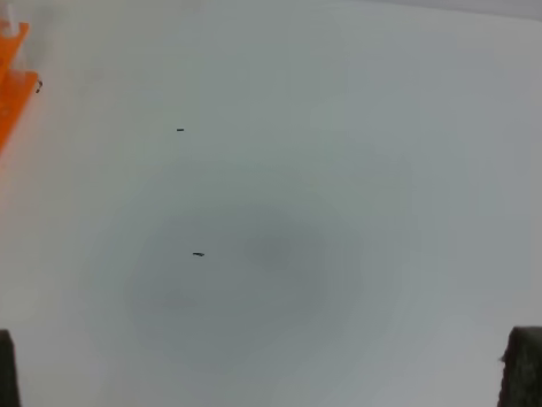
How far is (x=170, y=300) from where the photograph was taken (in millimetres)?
450

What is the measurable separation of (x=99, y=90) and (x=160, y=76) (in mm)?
54

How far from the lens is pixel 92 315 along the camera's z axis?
0.435m

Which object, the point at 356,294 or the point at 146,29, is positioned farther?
the point at 146,29

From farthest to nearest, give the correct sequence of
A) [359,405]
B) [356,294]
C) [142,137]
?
[142,137]
[356,294]
[359,405]

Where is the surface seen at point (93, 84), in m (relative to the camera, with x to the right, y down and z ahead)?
(-0.150, -0.100, 0.585)

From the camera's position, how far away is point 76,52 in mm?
611

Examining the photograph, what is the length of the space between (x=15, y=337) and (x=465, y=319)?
0.286 m

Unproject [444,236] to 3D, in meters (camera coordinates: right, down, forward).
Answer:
(0.126, 0.024, 0.515)

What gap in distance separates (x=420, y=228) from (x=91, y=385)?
0.843ft

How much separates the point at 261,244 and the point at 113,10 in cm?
30.6

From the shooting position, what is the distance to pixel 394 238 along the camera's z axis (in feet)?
1.665

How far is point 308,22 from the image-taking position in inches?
26.83

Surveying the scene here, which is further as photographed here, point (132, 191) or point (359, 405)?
point (132, 191)

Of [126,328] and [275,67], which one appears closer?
[126,328]

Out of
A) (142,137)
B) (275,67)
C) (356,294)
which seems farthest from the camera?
(275,67)

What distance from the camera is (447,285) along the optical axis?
484 millimetres

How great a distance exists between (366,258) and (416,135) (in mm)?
144

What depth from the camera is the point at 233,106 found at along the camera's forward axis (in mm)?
587

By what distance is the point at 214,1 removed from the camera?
689 millimetres

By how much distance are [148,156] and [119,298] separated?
13.1 cm

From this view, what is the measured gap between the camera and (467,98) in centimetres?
62.8

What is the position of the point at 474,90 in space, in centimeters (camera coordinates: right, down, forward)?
(18.1, -10.1, 63.6)
